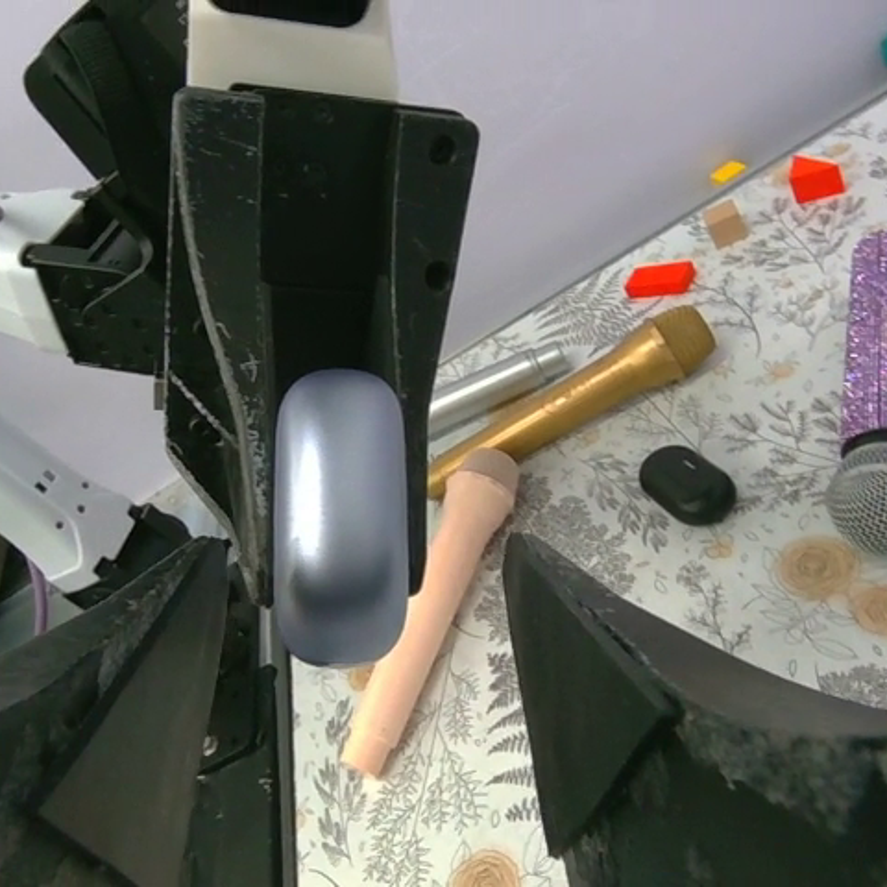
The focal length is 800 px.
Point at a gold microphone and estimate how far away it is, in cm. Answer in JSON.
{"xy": [668, 346], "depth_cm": 53.6}
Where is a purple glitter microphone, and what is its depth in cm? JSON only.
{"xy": [886, 490], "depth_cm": 36.8}
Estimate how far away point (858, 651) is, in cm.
37.4
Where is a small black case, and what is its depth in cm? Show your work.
Location: (684, 481)
Edge pixels: (649, 454), (725, 515)
Apparent size = sqrt((725 - 649)^2 + (515 - 454)^2) = 97 px
True size ≈ 6.0 cm
Distance from the camera = focal length * true size / apparent size = 800 * 6.0 / 97 = 49.5 cm
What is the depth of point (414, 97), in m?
0.703
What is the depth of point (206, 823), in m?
0.529
